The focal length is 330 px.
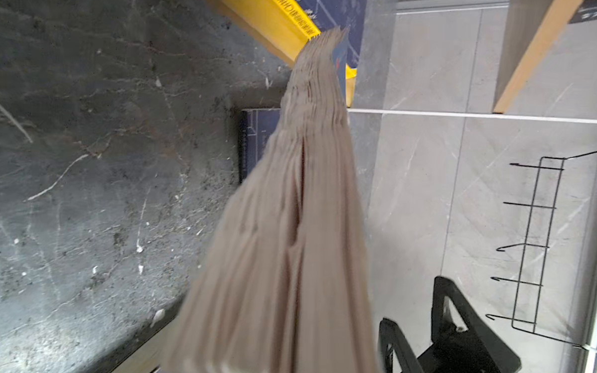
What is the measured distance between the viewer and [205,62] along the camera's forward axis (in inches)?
9.44

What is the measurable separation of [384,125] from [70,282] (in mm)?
770

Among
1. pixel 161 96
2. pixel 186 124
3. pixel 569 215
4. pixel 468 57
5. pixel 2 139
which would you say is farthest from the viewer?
pixel 468 57

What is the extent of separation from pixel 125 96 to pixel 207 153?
7.3 centimetres

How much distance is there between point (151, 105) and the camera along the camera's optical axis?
0.202 metres

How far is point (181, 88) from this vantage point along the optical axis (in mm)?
222

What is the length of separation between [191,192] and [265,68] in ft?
0.439

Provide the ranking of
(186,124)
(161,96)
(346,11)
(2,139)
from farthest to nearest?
(346,11) → (186,124) → (161,96) → (2,139)

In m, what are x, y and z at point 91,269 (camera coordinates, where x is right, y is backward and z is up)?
(-0.110, -0.176, -0.042)

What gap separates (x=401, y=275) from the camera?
80.9 cm

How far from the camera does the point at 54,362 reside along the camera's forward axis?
0.163 metres

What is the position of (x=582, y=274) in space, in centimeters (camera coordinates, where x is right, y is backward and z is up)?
(57.4, -66.0, -16.7)

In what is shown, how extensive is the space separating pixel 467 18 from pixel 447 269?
20.95 inches

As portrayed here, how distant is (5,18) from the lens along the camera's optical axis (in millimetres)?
137

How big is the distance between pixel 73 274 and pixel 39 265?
0.017 meters

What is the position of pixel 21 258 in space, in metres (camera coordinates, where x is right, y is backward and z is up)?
(-0.122, -0.147, -0.030)

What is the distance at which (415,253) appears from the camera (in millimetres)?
799

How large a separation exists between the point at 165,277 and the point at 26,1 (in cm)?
15.3

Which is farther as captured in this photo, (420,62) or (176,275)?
(420,62)

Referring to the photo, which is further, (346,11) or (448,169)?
(448,169)

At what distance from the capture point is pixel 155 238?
214mm

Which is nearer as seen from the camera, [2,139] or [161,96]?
[2,139]

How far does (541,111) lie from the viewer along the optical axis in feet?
2.331
